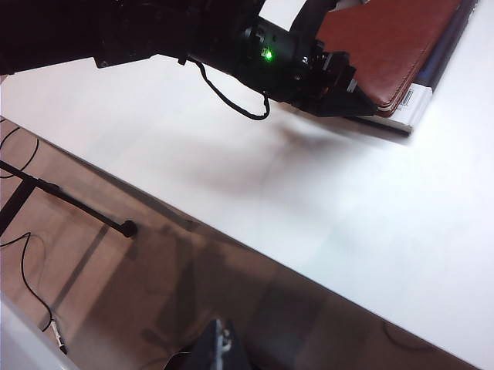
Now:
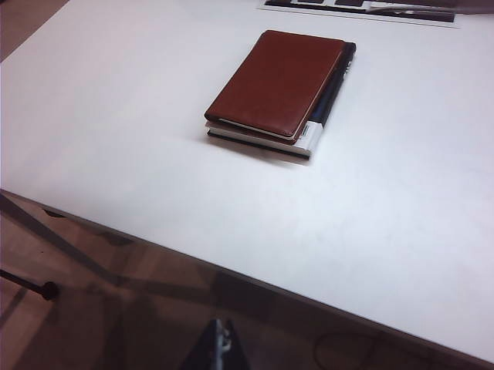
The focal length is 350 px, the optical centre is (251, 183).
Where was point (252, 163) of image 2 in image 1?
[333, 137]
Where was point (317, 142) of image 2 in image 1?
[423, 113]
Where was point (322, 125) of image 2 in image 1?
[431, 89]
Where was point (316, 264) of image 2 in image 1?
[406, 279]
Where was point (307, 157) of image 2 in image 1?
[407, 133]
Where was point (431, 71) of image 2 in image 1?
out of view
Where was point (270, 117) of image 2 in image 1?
[361, 79]
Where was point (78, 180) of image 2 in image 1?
[139, 146]
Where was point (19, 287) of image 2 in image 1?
[103, 224]
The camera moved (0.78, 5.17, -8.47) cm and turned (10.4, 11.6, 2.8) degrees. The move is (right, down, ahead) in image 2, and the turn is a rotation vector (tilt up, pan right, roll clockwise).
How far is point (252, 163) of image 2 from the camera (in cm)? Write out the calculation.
Match in image 1: (333, 137)
Lens distortion: small
With the camera's turn undone = (333, 137) rotated by (-10.4, -11.6, -2.8) degrees = (259, 199)
Parallax in y = 199 - 163 = 36 px
Pixels from centre = 199 - 183 = 16 px
Depth = (focal length * move down - pixels from centre * move ahead) / parallax = (350 * 5.17 - 16 * (-8.47)) / 36 = (1809.5 - (-135.52)) / 36 = 1945.02 / 36 = 54.0 cm
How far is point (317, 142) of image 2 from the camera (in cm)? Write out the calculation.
Match in image 1: (423, 113)
Lens distortion: small
With the camera's turn undone = (423, 113) rotated by (-10.4, -11.6, -2.8) degrees = (338, 174)
Parallax in y = 174 - 142 = 32 px
Pixels from centre = 174 - 183 = -9 px
Depth = (focal length * move down - pixels from centre * move ahead) / parallax = (350 * 5.17 - (-9) * (-8.47)) / 32 = (1809.5 - 76.23) / 32 = 1733.27 / 32 = 54.2 cm
